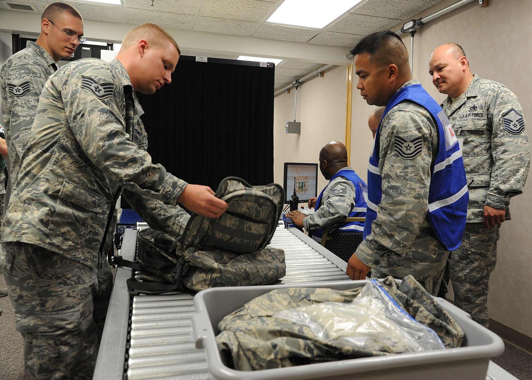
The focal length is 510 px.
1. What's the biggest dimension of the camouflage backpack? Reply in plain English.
It comes to about 0.46 m.
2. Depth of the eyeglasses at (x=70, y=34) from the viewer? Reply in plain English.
About 2.21 m from the camera.
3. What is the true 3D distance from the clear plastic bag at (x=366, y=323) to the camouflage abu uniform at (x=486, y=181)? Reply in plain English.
Approximately 1.51 m.
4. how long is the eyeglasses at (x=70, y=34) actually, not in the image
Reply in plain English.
Approximately 0.19 m.
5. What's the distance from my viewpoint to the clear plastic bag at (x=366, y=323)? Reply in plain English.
Roughly 0.92 m from the viewpoint.
